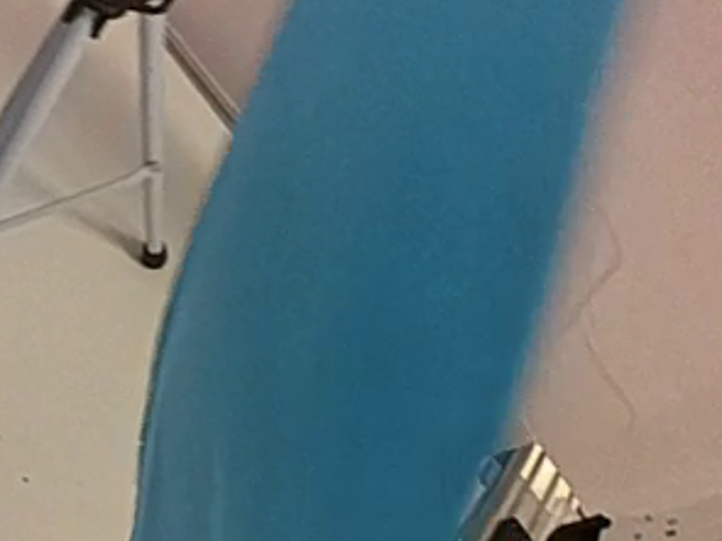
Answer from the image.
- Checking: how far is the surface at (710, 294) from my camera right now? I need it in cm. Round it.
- 68cm
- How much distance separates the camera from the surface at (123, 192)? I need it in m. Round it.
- 0.65m
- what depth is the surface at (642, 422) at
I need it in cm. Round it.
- 76cm
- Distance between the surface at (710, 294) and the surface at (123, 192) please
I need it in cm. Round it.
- 50cm
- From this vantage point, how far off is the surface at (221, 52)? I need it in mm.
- 794mm
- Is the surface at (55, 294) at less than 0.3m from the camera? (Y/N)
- N
